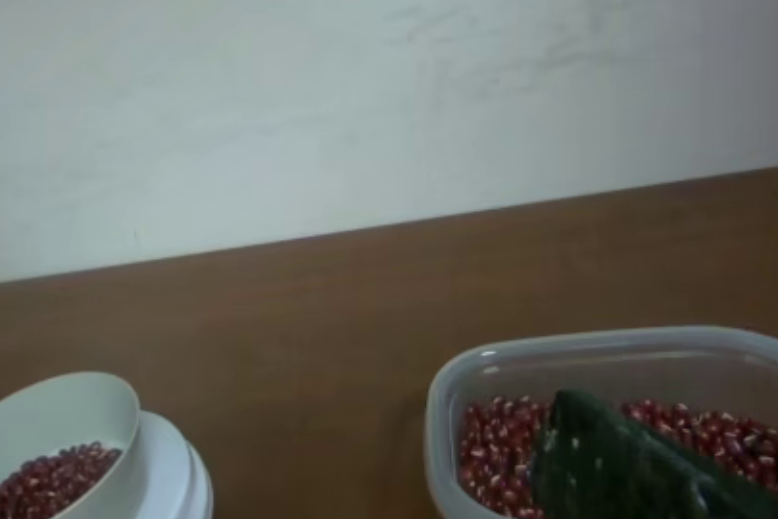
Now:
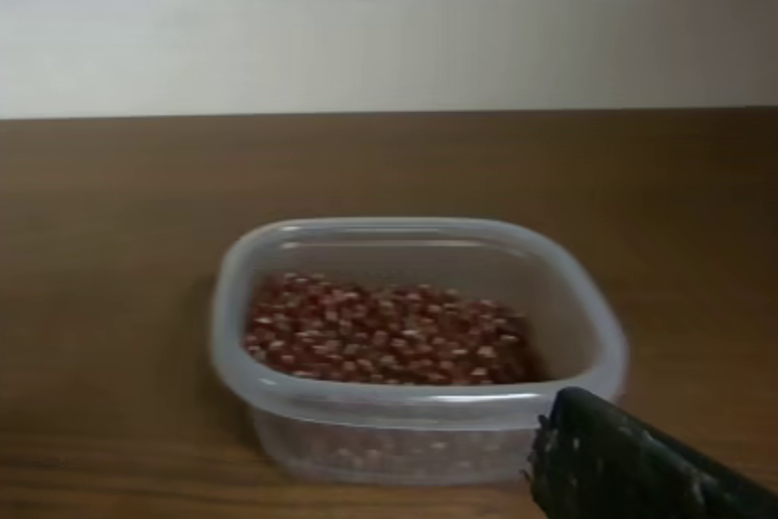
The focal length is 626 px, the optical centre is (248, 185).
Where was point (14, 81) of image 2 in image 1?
[202, 220]
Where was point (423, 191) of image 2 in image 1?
[628, 284]
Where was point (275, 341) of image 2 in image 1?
[493, 476]
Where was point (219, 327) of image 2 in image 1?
[434, 466]
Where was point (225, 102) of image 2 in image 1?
[398, 213]
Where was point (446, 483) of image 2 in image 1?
out of view
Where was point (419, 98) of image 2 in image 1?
[604, 180]
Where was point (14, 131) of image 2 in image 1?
[207, 266]
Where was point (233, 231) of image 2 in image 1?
[427, 348]
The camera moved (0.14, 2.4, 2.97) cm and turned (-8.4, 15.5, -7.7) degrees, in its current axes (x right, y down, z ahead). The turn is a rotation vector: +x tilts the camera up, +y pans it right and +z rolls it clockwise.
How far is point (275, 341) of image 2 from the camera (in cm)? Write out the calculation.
In image 1: (493, 476)
Lens distortion: small
Without the rotation = (493, 476) rotated by (8.4, -15.5, 7.7) degrees = (275, 374)
Shift in y = 374 − 341 = 33 px
Pixels from centre = 374 − 185 = 189 px
Depth = (focal length × move down − pixels from centre × move ahead) / shift = (626 × 2.4 − 189 × 2.97) / 33 = (1502.4 − 561.33) / 33 = 941.07 / 33 = 28.5 cm
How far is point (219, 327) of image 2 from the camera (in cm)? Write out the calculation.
In image 1: (434, 466)
Lens distortion: small
Without the rotation = (434, 466) rotated by (8.4, -15.5, 7.7) degrees = (225, 364)
Shift in y = 364 − 327 = 37 px
Pixels from centre = 364 − 185 = 179 px
Depth = (focal length × move down − pixels from centre × move ahead) / shift = (626 × 2.4 − 179 × 2.97) / 37 = (1502.4 − 531.63) / 37 = 970.77 / 37 = 26.2 cm
